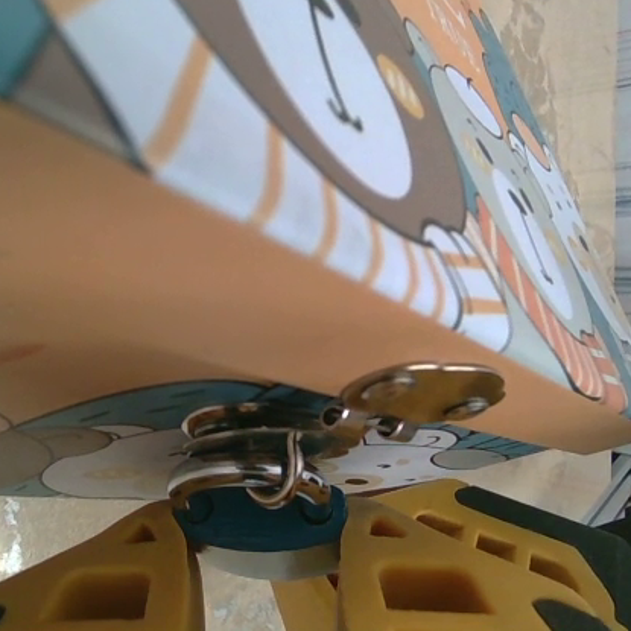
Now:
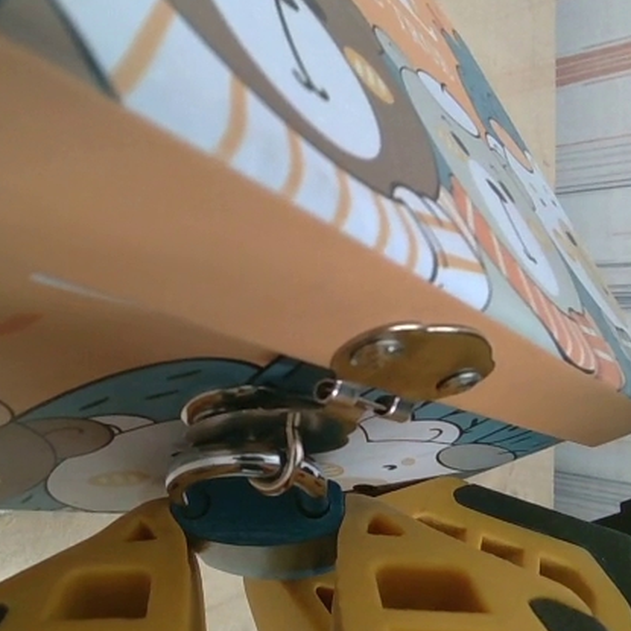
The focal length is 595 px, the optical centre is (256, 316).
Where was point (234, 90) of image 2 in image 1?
moved
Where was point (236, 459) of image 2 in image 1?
moved
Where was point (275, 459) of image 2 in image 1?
moved
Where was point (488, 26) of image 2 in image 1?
out of view
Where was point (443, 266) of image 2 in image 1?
moved
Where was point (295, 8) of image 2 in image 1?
moved
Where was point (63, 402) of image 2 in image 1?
moved
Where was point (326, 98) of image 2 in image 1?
moved
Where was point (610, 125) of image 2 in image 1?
out of view
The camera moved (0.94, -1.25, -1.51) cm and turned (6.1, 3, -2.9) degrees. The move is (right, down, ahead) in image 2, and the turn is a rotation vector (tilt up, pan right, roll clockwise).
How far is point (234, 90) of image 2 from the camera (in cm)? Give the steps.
In image 1: it moved, so can't triangulate
Estimated depth ≈ 4.2 cm
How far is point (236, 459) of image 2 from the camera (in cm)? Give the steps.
In image 1: it moved, so can't triangulate
Estimated depth ≈ 7.5 cm
